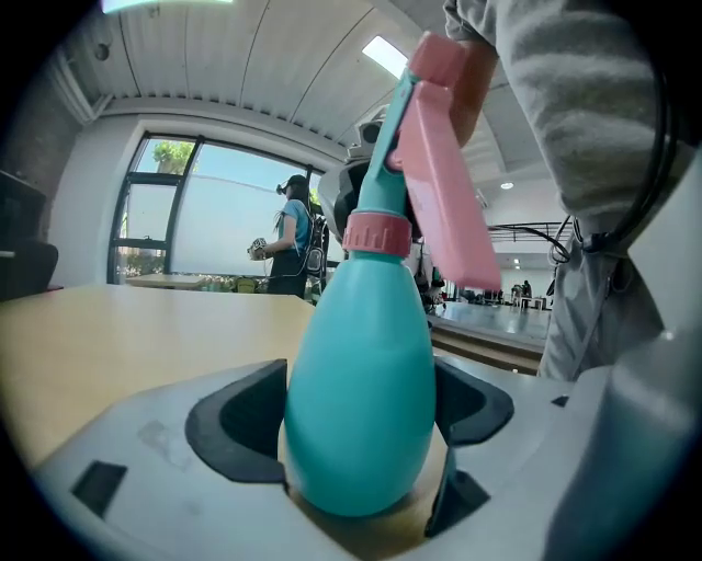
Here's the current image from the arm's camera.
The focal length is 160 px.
Distance, the surface at (x=287, y=135) to the surface at (x=443, y=331)?
A: 663 centimeters
B: 1178 centimeters
C: 373 centimeters
C
need distance the surface at (x=498, y=362) to the surface at (x=428, y=292)
A: 208 centimeters
B: 418 centimeters
C: 840 centimeters
D: 104 centimeters
A
farther from camera: the surface at (x=470, y=341) or the surface at (x=202, y=309)?
A: the surface at (x=470, y=341)
B: the surface at (x=202, y=309)
A
Find the distance between the surface at (x=443, y=331) and the camera.
A: 244 centimeters
B: 873 centimeters
C: 461 centimeters
D: 1651 centimeters
A
